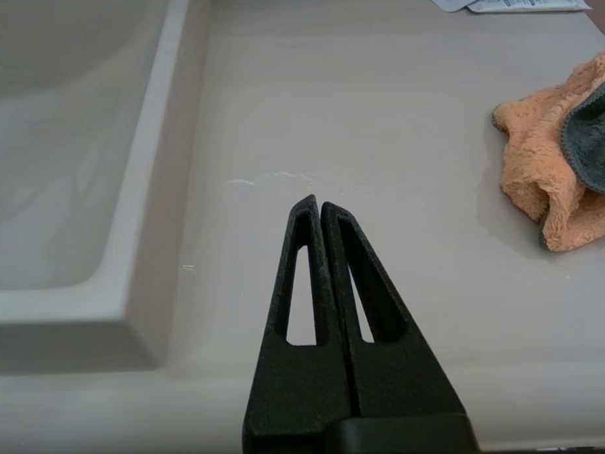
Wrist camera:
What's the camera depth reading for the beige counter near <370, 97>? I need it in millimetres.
337 mm
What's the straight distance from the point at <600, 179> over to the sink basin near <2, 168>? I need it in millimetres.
441 mm
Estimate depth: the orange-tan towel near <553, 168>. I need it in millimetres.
249 mm
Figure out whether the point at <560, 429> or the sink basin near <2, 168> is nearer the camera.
the point at <560, 429>
